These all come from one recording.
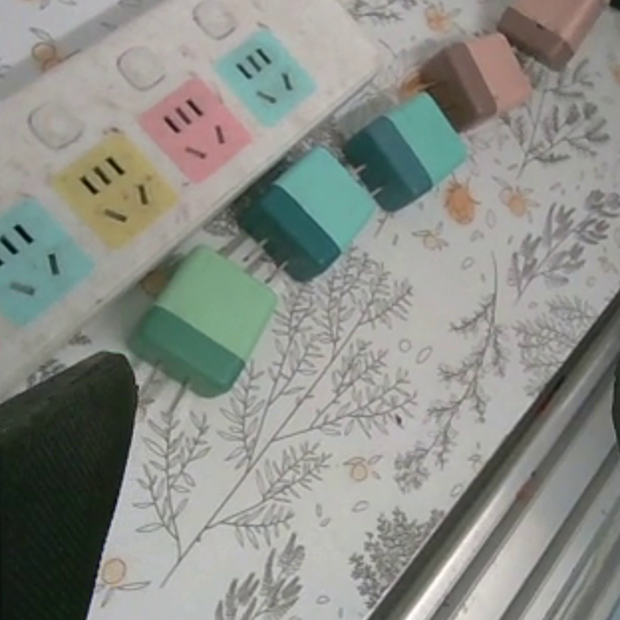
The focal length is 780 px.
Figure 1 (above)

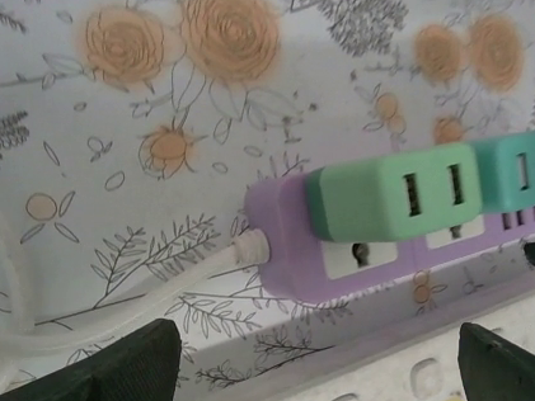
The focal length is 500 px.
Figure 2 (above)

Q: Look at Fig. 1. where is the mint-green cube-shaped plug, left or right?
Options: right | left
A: left
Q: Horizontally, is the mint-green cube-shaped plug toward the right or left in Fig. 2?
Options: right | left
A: right
